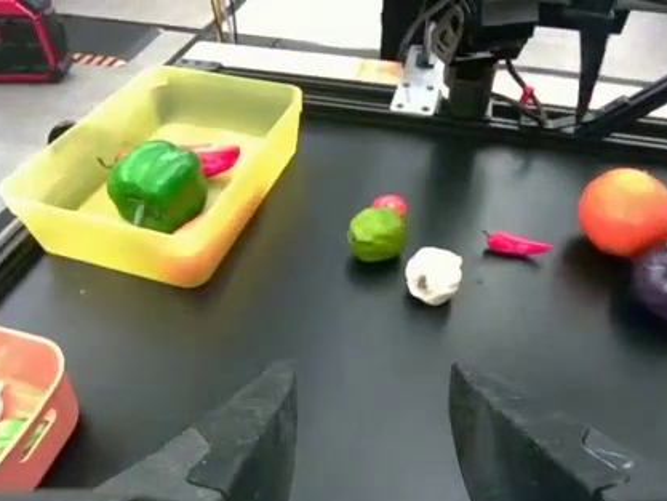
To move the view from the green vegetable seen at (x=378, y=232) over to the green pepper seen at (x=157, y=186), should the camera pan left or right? left
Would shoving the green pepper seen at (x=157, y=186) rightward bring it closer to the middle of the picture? yes
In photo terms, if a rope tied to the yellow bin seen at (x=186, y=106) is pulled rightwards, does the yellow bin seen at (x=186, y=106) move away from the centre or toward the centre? toward the centre
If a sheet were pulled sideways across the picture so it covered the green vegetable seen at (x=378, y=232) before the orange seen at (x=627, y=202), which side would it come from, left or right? left
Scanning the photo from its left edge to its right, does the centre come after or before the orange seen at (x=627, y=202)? before
